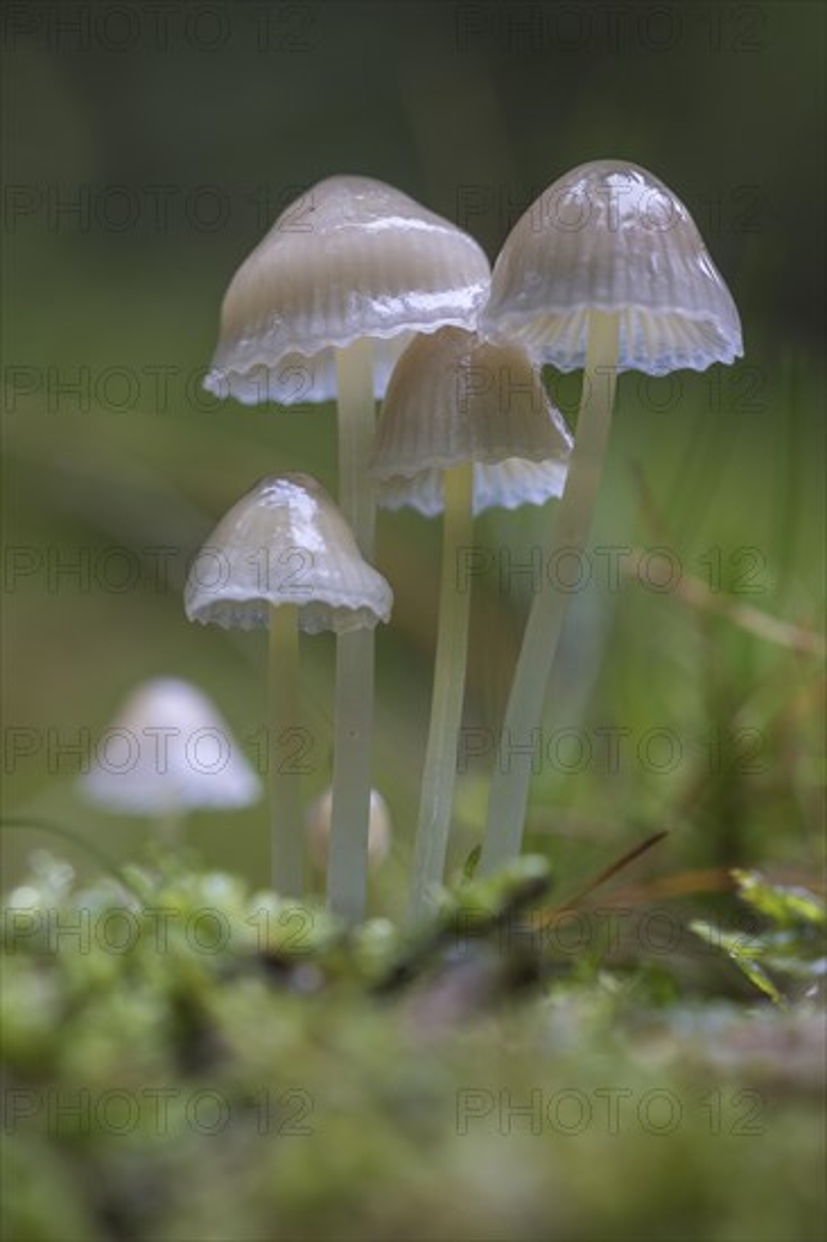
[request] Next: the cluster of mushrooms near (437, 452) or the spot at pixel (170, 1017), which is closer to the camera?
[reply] spot at pixel (170, 1017)
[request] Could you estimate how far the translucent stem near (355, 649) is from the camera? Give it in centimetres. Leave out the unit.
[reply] 15.5
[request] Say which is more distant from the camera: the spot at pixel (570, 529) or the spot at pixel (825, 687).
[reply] spot at pixel (825, 687)
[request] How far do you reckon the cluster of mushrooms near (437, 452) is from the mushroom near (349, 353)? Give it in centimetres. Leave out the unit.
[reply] 1.2
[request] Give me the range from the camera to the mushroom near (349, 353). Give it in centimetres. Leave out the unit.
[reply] 15.7
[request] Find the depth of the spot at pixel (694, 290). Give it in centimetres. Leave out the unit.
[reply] 14.3
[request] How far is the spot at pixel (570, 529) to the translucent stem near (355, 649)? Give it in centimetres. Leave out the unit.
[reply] 1.8
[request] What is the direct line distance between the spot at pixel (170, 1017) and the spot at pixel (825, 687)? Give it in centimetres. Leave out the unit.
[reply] 10.1
